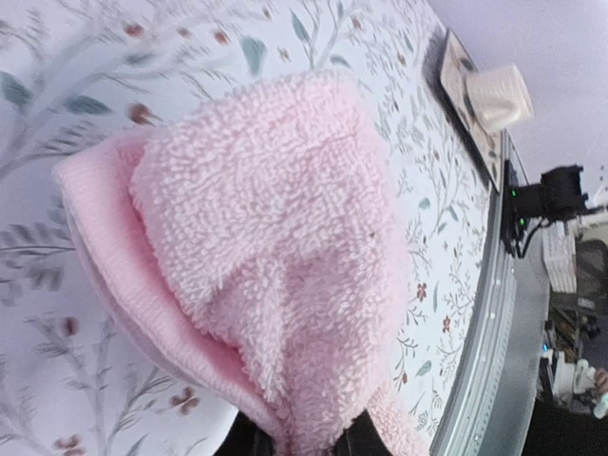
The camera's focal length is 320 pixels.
Q1. How far does the point at <421, 107> lie from the point of view of this shot?
A: 116 centimeters
B: 33 centimeters
C: 62 centimeters
A1. B: 33 centimeters

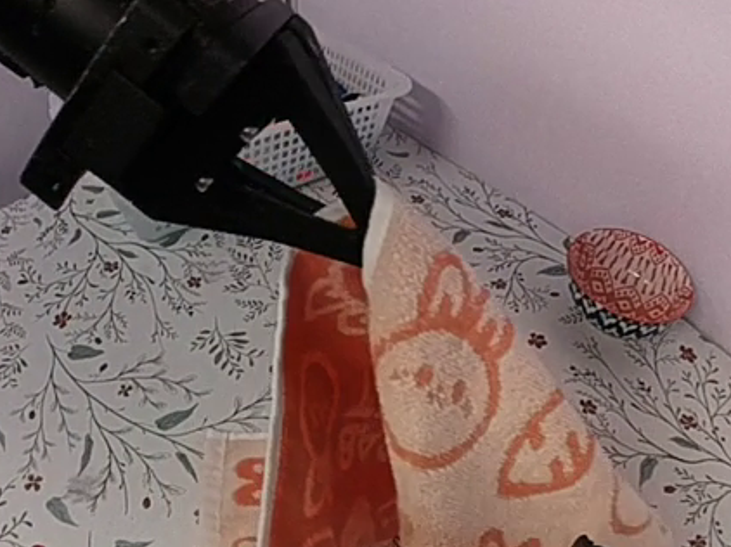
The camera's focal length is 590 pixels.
Q2. How far does the point at <354, 163> lie from the point of view of this shot?
A: 10 centimeters
B: 17 centimeters
C: 30 centimeters
D: 52 centimeters
A2. B: 17 centimeters

